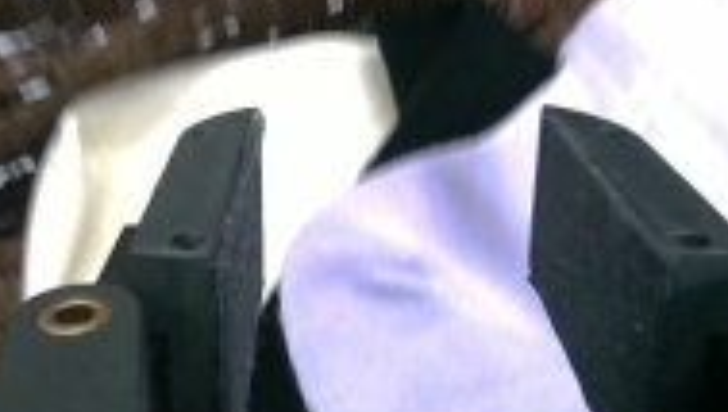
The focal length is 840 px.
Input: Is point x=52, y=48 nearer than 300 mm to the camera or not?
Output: yes
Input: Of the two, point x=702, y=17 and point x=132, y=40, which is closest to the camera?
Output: point x=132, y=40
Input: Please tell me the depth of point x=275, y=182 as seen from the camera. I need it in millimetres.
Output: about 190 mm
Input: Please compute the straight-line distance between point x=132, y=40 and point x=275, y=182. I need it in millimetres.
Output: about 45 mm
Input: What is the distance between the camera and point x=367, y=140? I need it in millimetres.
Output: about 192 mm
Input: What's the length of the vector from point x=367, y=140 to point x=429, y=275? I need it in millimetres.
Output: about 55 mm
